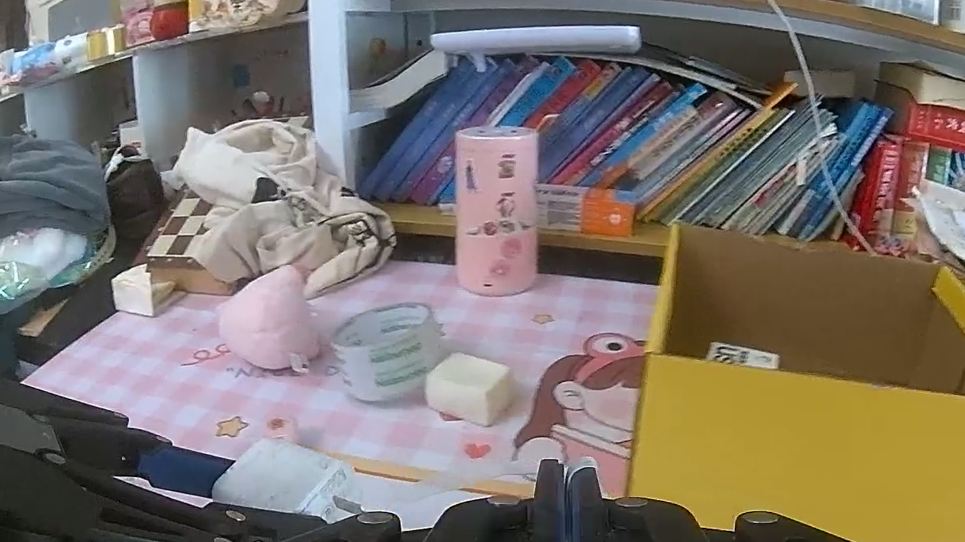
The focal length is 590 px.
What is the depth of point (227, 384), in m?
0.446
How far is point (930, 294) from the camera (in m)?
0.425
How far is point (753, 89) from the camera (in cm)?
64.5
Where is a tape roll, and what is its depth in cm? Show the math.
Location: (389, 350)
Endpoints: (341, 368), (441, 335)
Size in the image = sqrt((441 - 341)^2 + (368 - 335)^2) = 105 px
Real size: about 7.9 cm
Depth = focal length * real size / size in the image = 590 * 7.9 / 105 = 44.4 cm
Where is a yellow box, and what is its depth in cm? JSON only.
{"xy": [898, 426], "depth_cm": 26.2}
